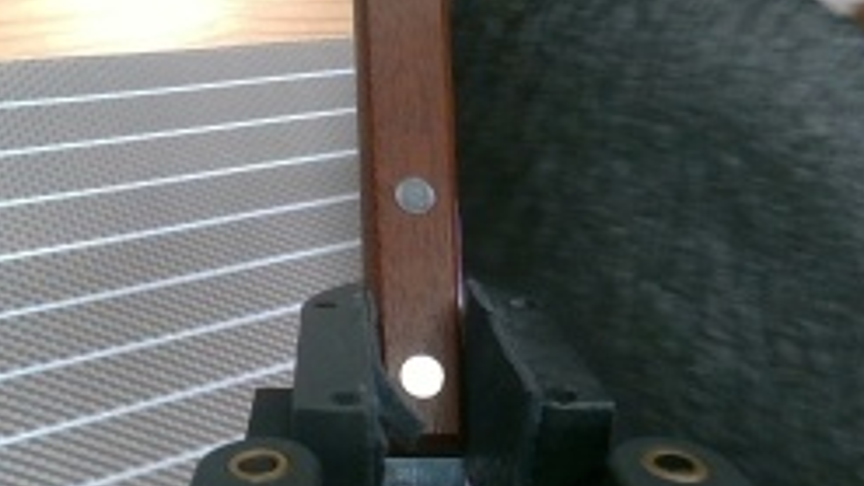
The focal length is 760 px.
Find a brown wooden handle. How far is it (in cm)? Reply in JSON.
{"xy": [404, 40], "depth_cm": 11.2}
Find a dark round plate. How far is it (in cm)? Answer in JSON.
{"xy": [732, 201], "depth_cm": 22.4}
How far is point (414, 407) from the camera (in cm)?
10.0
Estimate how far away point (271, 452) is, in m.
0.074
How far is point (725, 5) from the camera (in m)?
0.245
